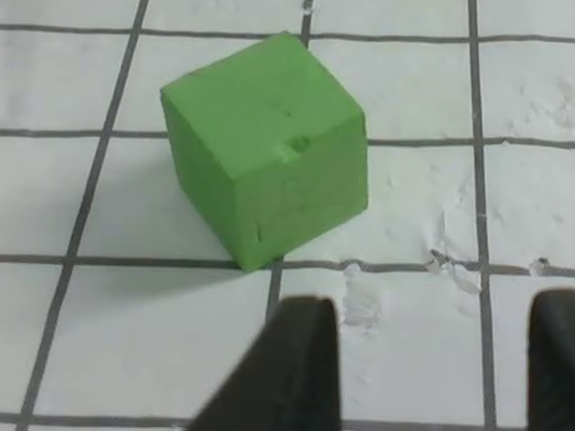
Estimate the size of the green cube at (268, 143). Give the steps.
True span ~ 4.5 cm
Edges: (221, 59), (320, 235)
Span in the image = sqrt((320 - 221)**2 + (235 - 59)**2) = 202 px
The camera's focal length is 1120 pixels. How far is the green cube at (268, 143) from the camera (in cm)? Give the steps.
Depth = focal length * true span / span in the image = 1120 * 4.5 / 202 = 25.0 cm
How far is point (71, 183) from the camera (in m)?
0.266
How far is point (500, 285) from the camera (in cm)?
24.4
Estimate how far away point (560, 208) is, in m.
0.260
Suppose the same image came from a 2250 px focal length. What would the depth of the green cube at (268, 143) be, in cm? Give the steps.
Depth = focal length * true span / span in the image = 2250 * 4.5 / 202 = 50.1 cm
